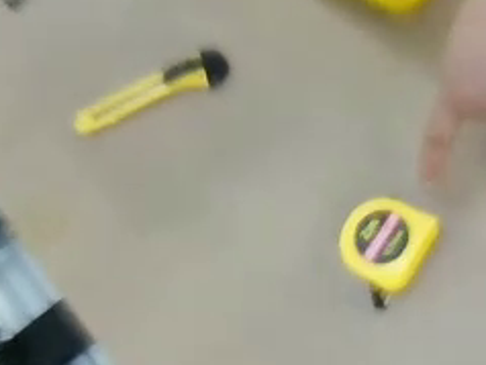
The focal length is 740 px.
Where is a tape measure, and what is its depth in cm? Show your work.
Pixel: (386, 237)
Endpoints: (361, 279), (407, 204)
Size in the image = sqrt((407 - 361)**2 + (279 - 204)**2) = 88 px
True size ~ 6.0 cm
Distance from the camera = focal length * true size / size in the image = 740 * 6.0 / 88 = 50.5 cm
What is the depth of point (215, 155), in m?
0.586
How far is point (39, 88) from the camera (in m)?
0.669
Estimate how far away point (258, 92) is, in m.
0.593
